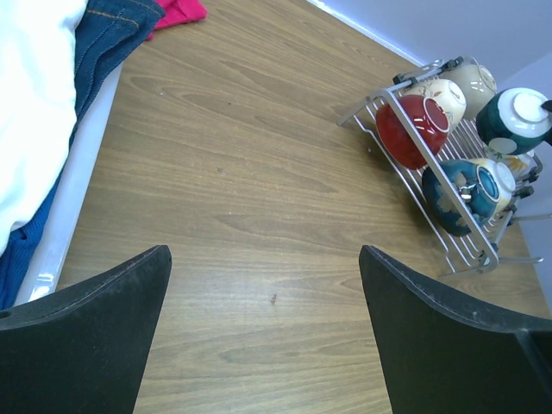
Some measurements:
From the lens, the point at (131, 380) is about 11 cm away.
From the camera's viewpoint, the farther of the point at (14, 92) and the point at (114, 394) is the point at (14, 92).
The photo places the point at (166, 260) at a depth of 15 cm.
